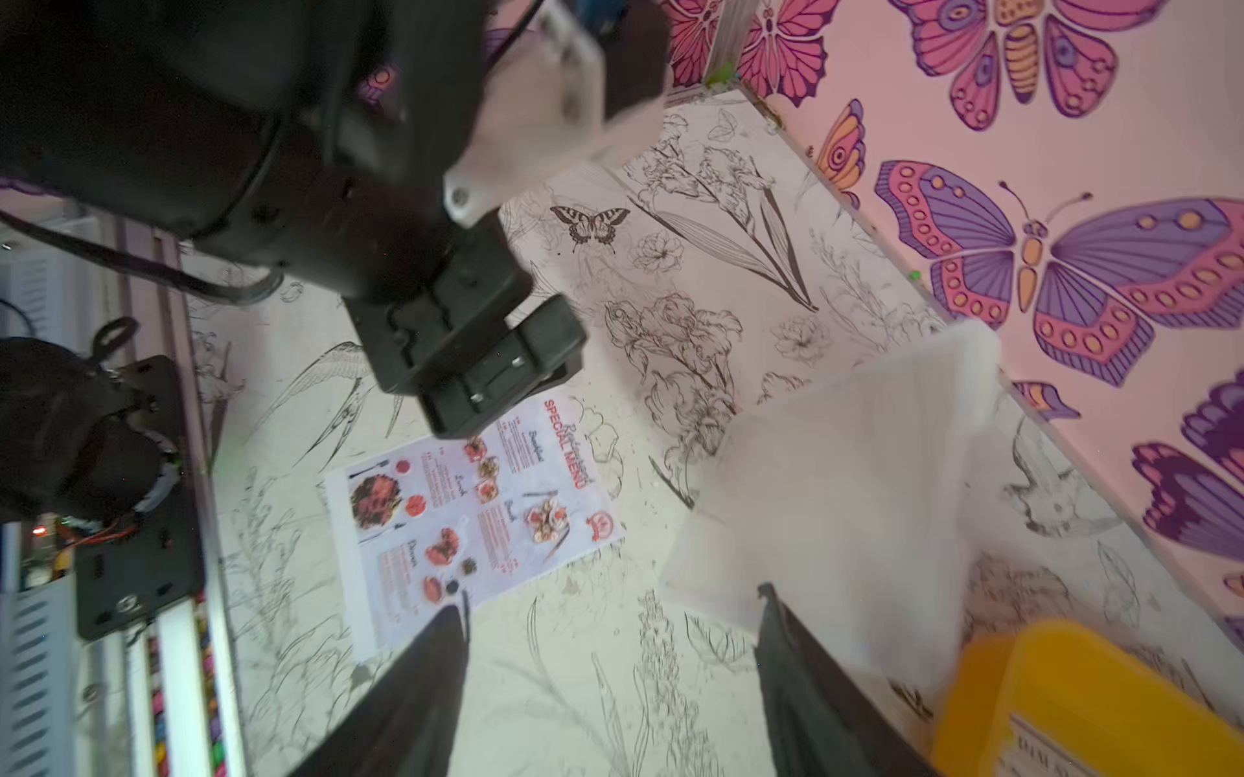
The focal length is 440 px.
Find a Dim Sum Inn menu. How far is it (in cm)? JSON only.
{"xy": [473, 513], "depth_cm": 35.9}
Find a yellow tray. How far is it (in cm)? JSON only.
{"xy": [1056, 708], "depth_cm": 33.1}
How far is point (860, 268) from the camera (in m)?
0.511
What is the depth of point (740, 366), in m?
0.441
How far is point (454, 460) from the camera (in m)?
0.374
